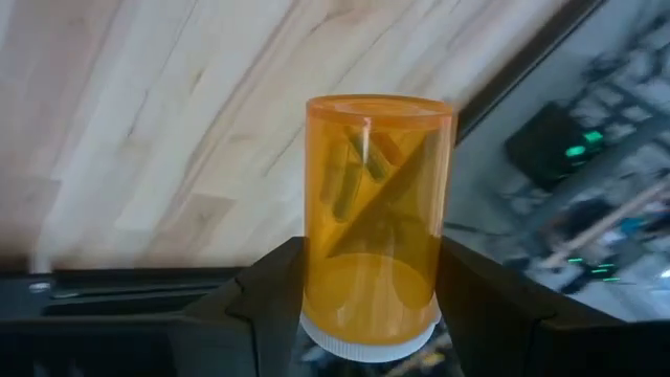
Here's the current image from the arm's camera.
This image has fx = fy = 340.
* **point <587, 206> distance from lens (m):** 2.48
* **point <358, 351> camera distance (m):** 0.09
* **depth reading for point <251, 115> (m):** 0.26
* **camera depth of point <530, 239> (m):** 2.74
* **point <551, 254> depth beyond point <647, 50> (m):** 0.47
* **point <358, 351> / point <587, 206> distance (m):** 3.02
